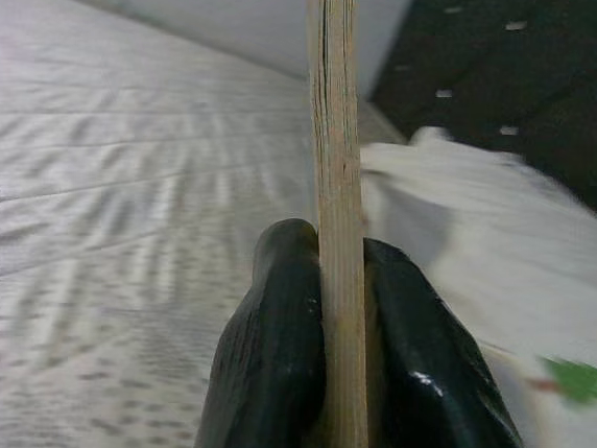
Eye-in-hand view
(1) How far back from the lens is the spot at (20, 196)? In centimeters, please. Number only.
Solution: 42.9
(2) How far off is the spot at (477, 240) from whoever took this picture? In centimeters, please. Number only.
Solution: 43.8
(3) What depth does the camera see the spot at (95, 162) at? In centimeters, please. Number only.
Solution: 53.5
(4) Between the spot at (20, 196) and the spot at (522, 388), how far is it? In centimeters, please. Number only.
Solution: 48.9
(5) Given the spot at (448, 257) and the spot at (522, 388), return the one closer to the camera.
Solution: spot at (522, 388)
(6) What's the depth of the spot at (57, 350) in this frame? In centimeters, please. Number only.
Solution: 30.8
